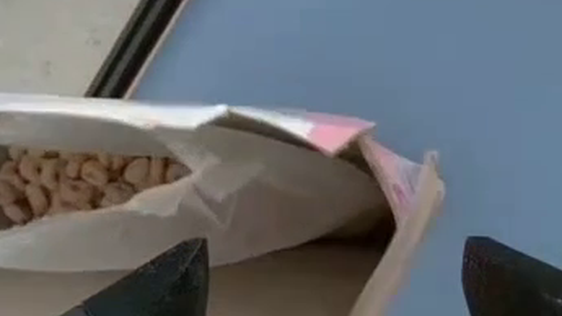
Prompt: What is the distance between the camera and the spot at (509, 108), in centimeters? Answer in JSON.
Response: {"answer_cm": 35.1}

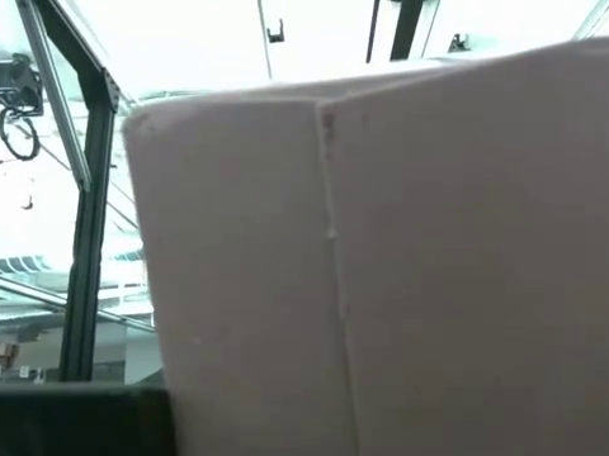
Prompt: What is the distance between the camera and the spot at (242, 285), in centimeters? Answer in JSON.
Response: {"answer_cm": 4.5}

